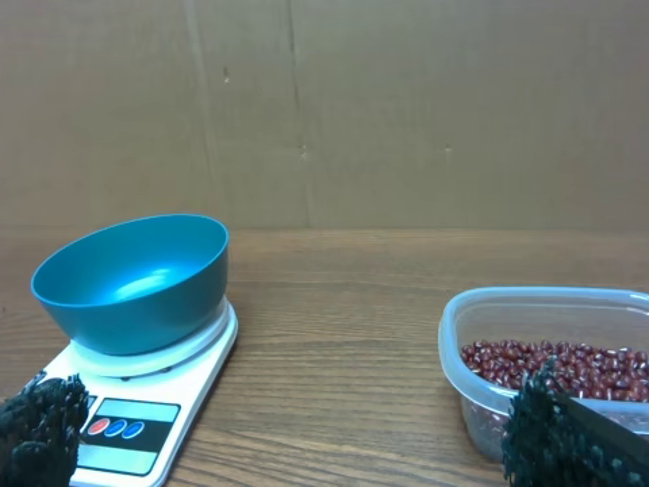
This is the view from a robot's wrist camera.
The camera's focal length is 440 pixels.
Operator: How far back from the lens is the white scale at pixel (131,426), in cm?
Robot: Roughly 30.6 centimetres from the viewpoint.
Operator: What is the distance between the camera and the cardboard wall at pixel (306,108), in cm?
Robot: Depth: 58.4 centimetres.
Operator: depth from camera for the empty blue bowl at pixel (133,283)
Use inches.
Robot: Around 17.4 inches.
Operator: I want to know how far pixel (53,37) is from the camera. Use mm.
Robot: 611 millimetres.
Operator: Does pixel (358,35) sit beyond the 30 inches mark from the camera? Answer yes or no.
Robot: No.
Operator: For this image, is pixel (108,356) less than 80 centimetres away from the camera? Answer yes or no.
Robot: Yes.
